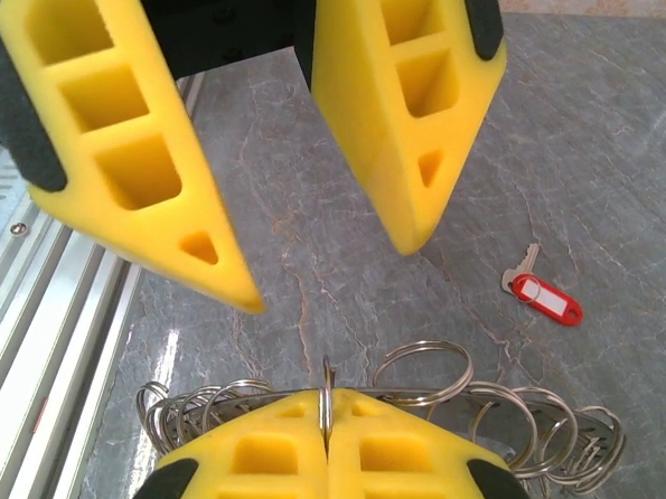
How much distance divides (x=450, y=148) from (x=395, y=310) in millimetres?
221

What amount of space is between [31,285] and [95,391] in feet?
0.31

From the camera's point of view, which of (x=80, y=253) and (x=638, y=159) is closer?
(x=80, y=253)

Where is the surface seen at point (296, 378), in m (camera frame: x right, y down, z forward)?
(-0.022, 0.077, 0.262)

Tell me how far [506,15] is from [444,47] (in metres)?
0.56

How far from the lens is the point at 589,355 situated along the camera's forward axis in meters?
0.28

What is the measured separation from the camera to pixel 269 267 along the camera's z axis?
30.8 cm

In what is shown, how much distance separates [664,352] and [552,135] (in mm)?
212

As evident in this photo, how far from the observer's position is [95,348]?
0.27 m

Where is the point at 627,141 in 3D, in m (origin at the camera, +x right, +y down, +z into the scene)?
(0.272, -0.100, 0.402)

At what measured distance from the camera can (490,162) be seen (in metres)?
0.38

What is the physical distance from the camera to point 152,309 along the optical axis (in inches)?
11.25

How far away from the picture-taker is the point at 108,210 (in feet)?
0.22

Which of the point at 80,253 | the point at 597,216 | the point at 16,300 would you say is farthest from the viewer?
the point at 597,216

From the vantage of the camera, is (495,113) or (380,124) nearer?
(380,124)

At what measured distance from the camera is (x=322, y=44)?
10.0 cm

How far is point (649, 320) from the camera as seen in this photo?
0.961ft
